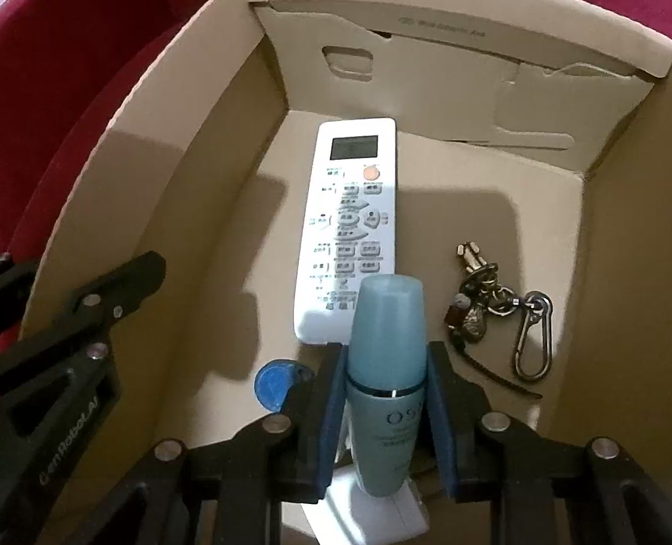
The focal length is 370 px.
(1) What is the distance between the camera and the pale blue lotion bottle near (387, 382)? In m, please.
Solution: 0.104 meters
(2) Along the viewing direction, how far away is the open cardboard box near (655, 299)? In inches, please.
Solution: 3.4 inches
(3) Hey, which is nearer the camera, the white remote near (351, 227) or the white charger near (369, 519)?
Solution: The white charger
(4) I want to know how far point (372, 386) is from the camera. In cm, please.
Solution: 10.5 centimeters
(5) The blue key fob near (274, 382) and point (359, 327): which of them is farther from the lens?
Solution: The blue key fob near (274, 382)
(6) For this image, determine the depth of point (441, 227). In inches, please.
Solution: 7.5 inches
